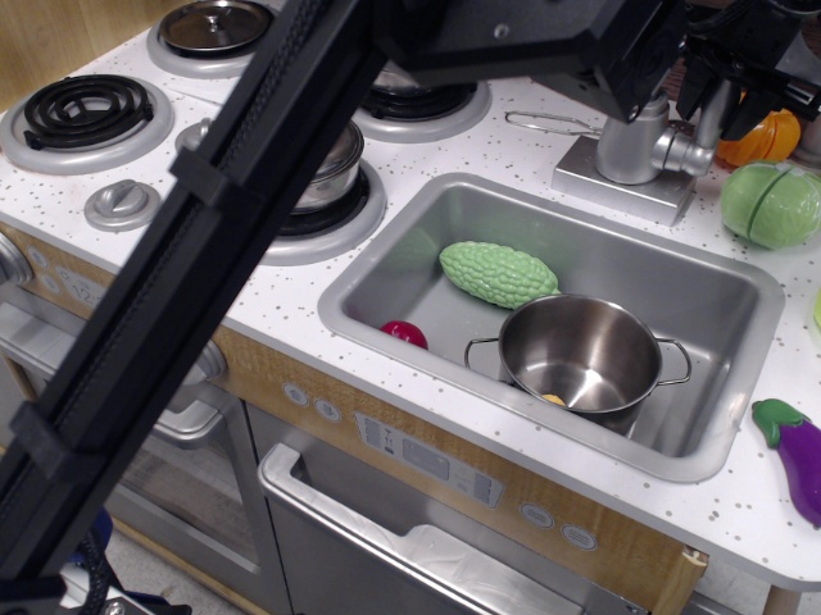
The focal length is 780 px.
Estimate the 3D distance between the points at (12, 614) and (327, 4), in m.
0.165
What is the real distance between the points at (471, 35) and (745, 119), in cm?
36.3
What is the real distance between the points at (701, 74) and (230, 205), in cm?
38.8
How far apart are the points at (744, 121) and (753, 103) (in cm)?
1.6
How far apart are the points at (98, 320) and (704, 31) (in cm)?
40.3
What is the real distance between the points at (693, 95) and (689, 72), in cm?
1.8
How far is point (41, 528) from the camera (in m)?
0.188
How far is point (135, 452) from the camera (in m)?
0.198
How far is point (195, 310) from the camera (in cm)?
18.8
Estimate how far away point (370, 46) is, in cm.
18.4
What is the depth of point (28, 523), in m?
0.185
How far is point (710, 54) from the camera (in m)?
0.470
